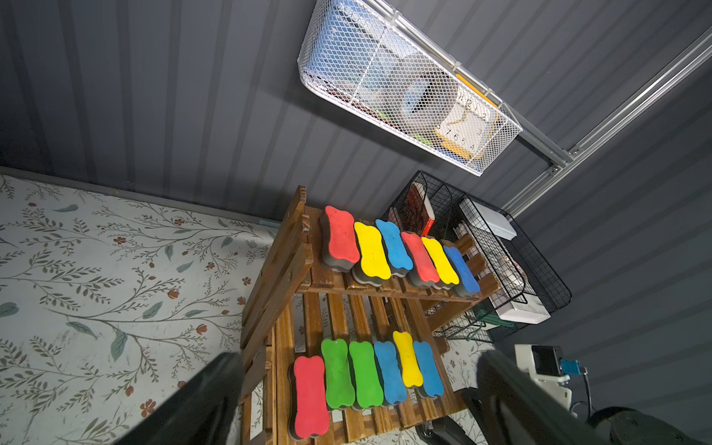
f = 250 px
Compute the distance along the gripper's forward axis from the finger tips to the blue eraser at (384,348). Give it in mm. 173
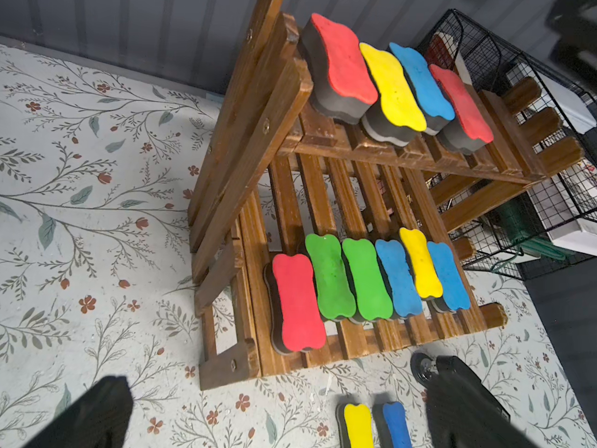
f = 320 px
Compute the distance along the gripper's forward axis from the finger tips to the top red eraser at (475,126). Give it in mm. 167
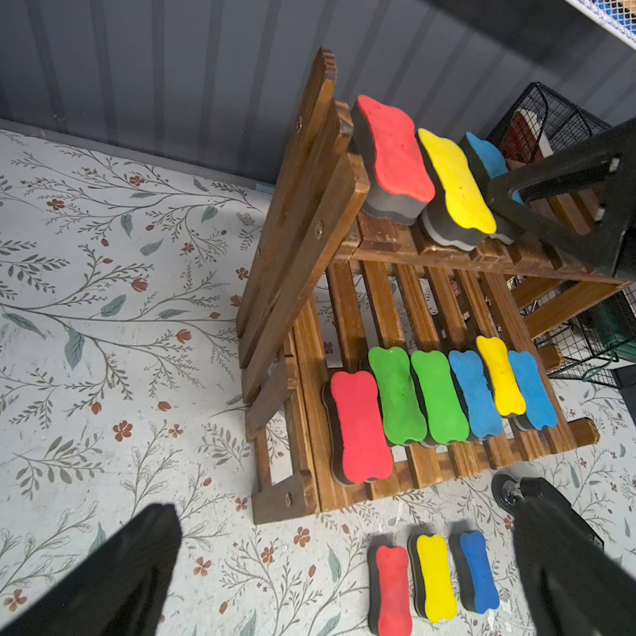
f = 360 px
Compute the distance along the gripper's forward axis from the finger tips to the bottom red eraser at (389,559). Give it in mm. 153
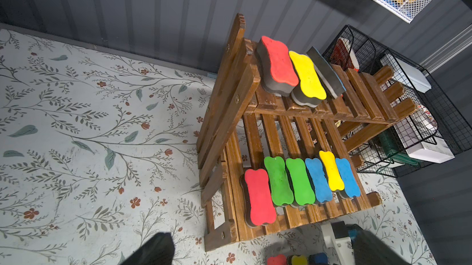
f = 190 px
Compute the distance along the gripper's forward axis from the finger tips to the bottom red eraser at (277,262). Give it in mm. 158
